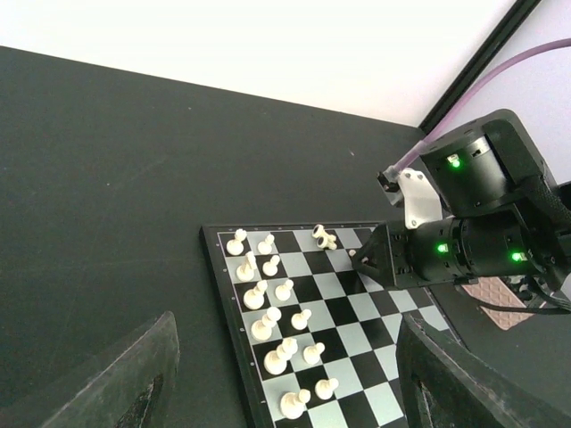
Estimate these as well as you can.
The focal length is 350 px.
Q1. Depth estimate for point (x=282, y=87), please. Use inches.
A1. 28.0 inches

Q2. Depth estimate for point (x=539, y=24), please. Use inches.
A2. 28.2 inches

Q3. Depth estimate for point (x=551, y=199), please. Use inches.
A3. 9.2 inches

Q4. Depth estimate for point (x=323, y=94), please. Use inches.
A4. 29.9 inches

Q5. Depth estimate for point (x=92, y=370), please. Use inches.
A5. 2.5 inches

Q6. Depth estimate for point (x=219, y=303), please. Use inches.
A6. 13.2 inches

